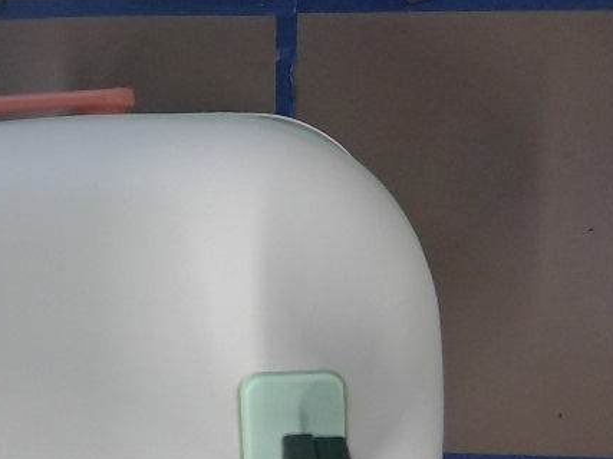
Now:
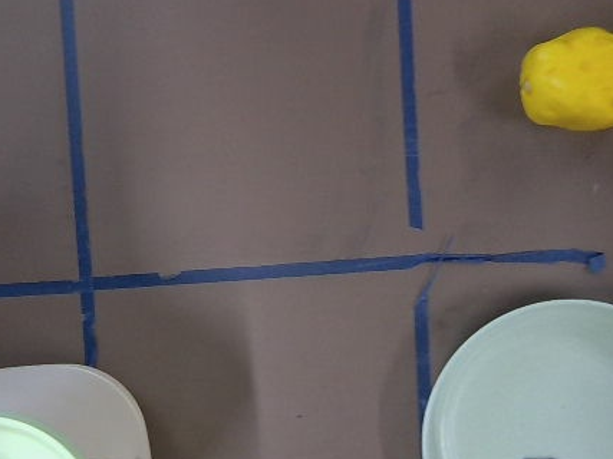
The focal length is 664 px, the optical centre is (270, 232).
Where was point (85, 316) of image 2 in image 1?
[281, 53]
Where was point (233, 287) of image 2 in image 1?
[519, 21]
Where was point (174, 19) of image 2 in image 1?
out of view
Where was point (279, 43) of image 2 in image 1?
out of view
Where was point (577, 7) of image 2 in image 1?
out of view
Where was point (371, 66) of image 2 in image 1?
out of view
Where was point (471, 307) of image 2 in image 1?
out of view
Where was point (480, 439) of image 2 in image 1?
out of view
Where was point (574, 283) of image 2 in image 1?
out of view
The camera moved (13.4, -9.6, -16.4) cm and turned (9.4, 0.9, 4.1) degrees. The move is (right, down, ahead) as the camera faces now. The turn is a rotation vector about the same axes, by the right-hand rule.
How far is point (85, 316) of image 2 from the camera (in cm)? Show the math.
Match in image 1: (281, 53)
Lens distortion: small
Corrected for the turn = (281, 53) rotated by (-9.4, -0.9, -4.1) degrees = (262, 166)
Shift in x = 262 − 85 = 177 px
Pixels from centre = 262 − 270 = -8 px
Depth = (focal length × move right − pixels from centre × move ahead) / shift = (664 × 13.4 − (-8) × (-16.4)) / 177 = (8897.6 − 131.2) / 177 = 8766.4 / 177 = 49.5 cm
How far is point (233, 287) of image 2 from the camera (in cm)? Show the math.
Match in image 1: (519, 21)
Lens distortion: small
Corrected for the turn = (519, 21) rotated by (-9.4, -0.9, -4.1) degrees = (487, 121)
Shift in x = 487 − 233 = 254 px
Pixels from centre = 487 − 270 = 217 px
Depth = (focal length × move right − pixels from centre × move ahead) / shift = (664 × 13.4 − 217 × (-16.4)) / 254 = (8897.6 − (-3558.8)) / 254 = 12456.4 / 254 = 49.0 cm
